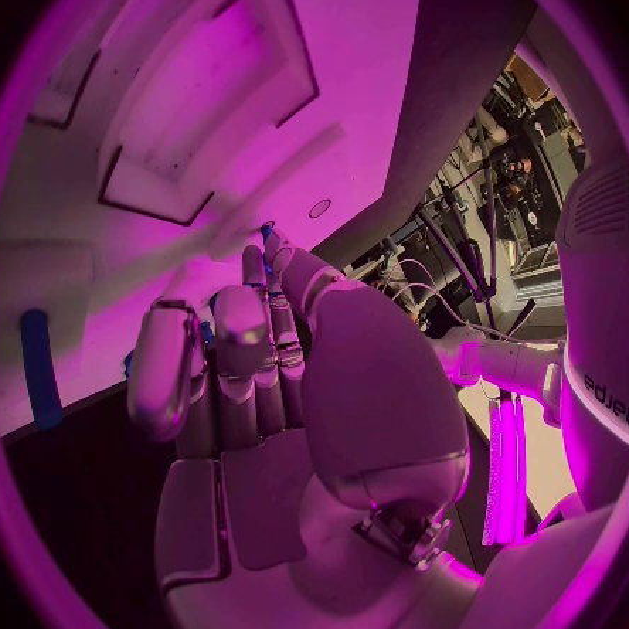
Prompt: How far is the spot at (160, 269) from where the picture was taken? I need it in meters.
Response: about 0.100 m

Prompt: The spot at (397, 211) closer than 0.3 m to the lens? Return a boolean.
Response: false

Prompt: Let me check the distance from the spot at (250, 218) to the spot at (160, 269). I need it in meters.
Response: about 0.066 m

Prompt: The spot at (471, 267) or the spot at (357, 184), which one's closer?
Response: the spot at (357, 184)

Prompt: Estimate the camera's range to the spot at (250, 218). I need it in meters.
Response: about 0.117 m

Prompt: What distance is there between the spot at (252, 224) and the spot at (159, 271)? I need it in meters.
Response: about 0.069 m

Prompt: How far is the spot at (397, 211) to the spot at (471, 267)? I need it in meters.
Response: about 0.418 m

Prompt: How far away does the spot at (252, 224) sit from the point where this was shot? I need it in meters.
Response: about 0.125 m

